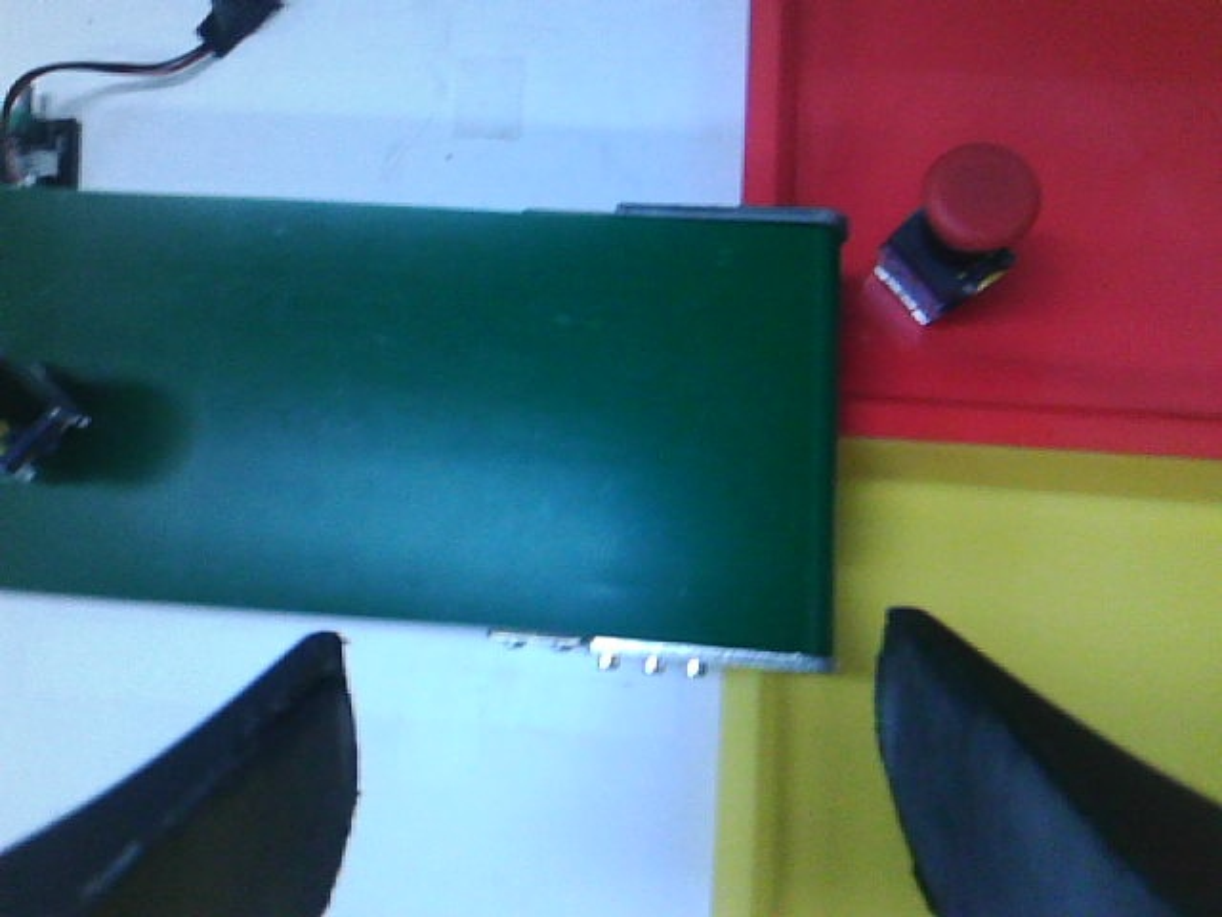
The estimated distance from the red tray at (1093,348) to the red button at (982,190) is 102 millimetres.
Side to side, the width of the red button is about 36 millimetres.
